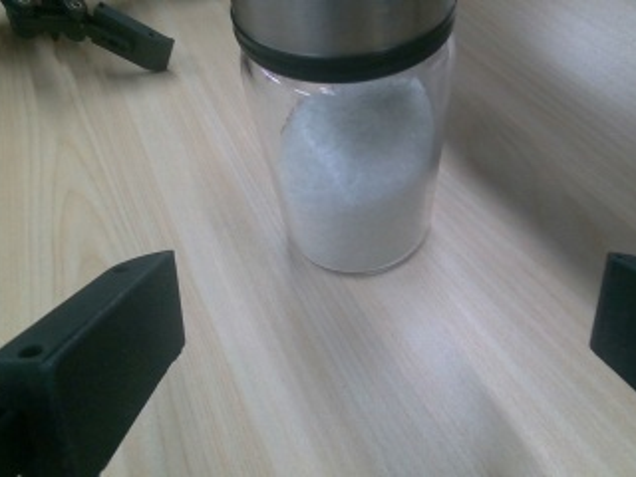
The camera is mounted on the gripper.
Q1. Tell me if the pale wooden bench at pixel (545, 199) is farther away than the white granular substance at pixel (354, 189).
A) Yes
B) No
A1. A) Yes

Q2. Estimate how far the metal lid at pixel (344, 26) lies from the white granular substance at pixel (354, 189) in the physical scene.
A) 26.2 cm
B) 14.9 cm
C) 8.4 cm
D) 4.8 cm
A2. D) 4.8 cm

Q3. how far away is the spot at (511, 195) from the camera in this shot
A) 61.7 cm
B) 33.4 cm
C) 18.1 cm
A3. C) 18.1 cm

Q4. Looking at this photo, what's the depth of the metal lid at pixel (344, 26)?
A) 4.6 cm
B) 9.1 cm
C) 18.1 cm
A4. B) 9.1 cm

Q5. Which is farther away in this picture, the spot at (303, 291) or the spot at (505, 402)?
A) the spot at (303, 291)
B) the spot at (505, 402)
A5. A) the spot at (303, 291)

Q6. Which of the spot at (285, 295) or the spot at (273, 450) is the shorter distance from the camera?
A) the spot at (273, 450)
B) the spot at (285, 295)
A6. A) the spot at (273, 450)

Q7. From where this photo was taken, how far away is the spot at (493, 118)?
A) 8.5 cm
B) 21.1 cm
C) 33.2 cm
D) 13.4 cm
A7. B) 21.1 cm

